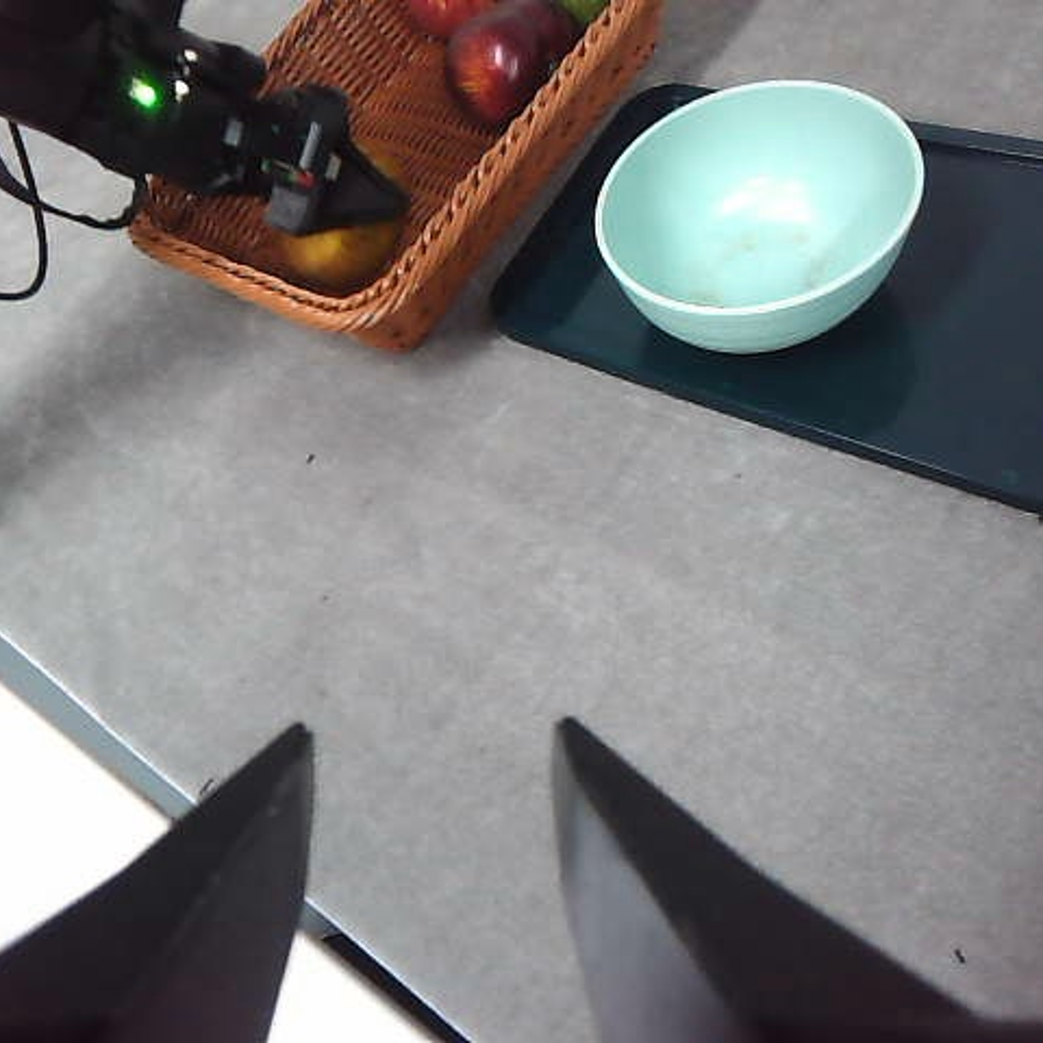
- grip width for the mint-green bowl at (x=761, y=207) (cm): 11.7
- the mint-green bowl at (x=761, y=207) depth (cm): 42.9
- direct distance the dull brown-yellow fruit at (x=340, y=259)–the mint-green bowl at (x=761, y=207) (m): 0.197
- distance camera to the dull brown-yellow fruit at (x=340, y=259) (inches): 19.1
